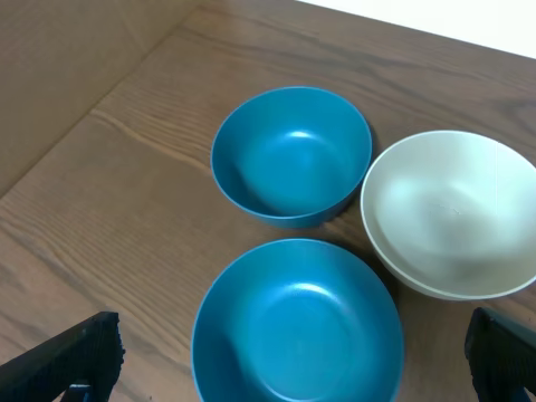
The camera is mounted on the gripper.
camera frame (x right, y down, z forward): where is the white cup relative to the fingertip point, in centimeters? (18.8, -2.8, 29.3)
